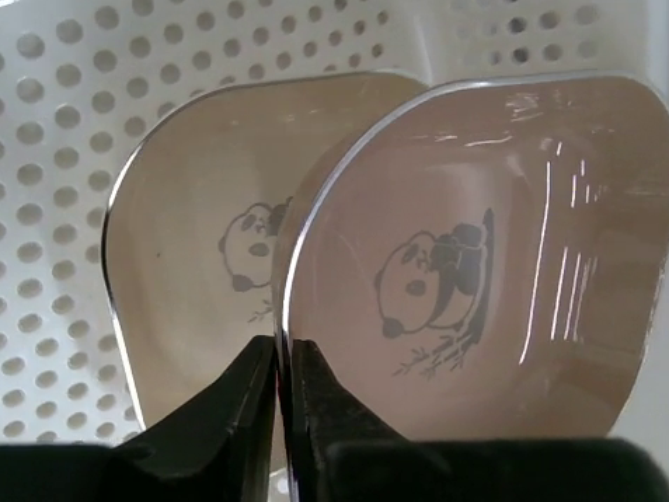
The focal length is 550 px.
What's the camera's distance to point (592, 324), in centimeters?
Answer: Depth: 23.2 cm.
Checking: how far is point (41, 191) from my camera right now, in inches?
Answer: The depth is 6.5 in.
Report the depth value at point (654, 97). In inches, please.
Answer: About 7.3 in.
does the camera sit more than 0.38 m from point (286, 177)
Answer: no
